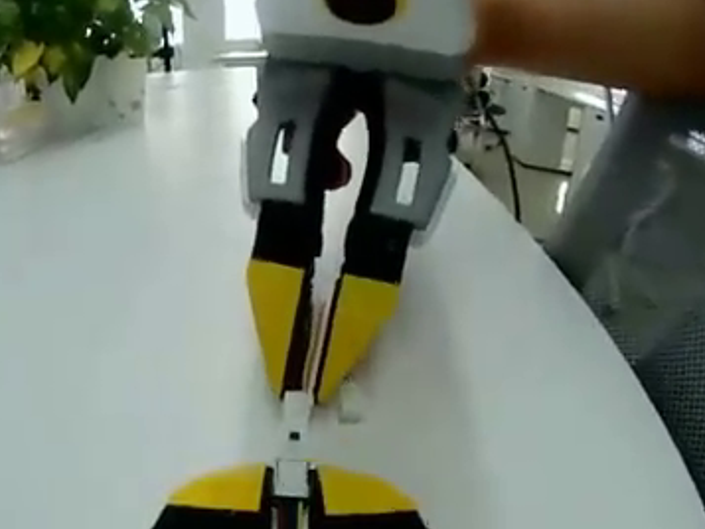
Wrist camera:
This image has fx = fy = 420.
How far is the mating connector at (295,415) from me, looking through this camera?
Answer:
approx. 13.8 cm
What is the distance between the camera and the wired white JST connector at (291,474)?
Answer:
approx. 11.4 cm
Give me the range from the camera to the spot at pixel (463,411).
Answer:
approx. 16.2 cm
